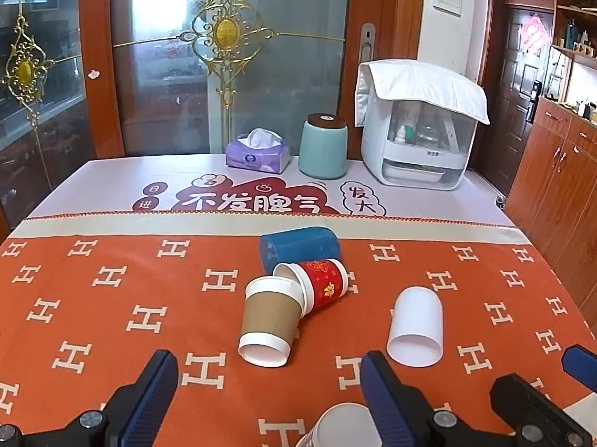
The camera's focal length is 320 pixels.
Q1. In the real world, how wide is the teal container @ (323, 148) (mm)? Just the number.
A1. 108

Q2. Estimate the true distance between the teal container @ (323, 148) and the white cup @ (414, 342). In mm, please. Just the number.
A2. 496

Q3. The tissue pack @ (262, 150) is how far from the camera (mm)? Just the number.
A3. 722

